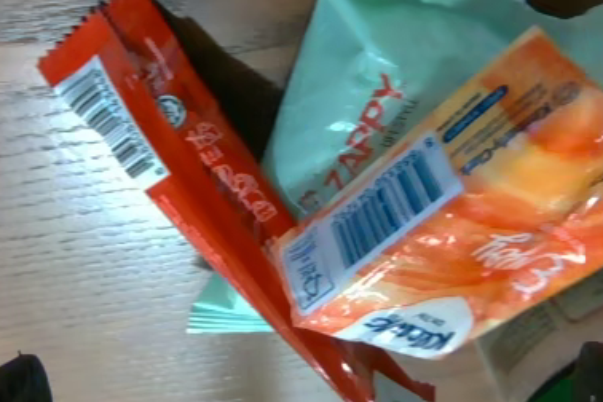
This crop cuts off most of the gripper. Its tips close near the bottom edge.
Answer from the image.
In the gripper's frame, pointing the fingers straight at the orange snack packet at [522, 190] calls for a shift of 3.9 cm to the right and 3.6 cm up.
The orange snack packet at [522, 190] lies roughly 5.4 cm from the fingertips.
